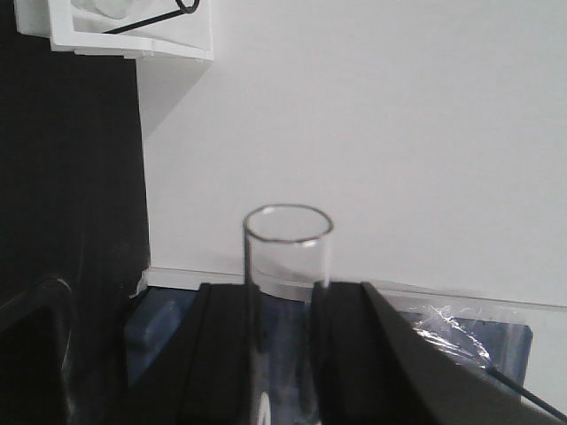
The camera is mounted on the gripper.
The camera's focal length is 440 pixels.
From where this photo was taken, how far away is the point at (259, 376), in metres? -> 0.101m
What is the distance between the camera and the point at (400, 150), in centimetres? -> 58.9cm
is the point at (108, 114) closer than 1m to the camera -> yes
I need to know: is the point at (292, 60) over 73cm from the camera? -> no
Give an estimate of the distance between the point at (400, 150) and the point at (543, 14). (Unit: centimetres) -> 22.3cm
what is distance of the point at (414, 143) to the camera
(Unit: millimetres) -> 585mm
